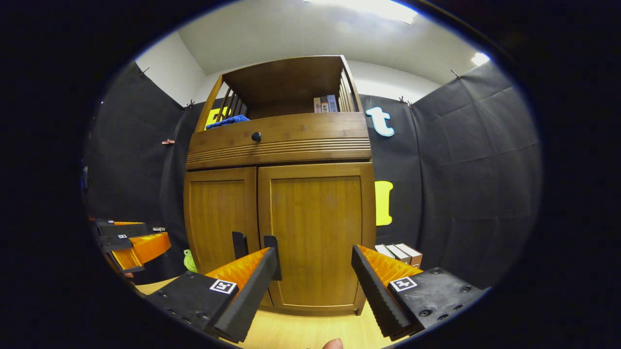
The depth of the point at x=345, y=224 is 33.8 centimeters.
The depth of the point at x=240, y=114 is 80.9 centimeters.
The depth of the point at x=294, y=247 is 33.9 centimeters.
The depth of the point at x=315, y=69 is 55.5 centimeters.
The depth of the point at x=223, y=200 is 36.5 centimeters.
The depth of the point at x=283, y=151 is 37.3 centimeters.
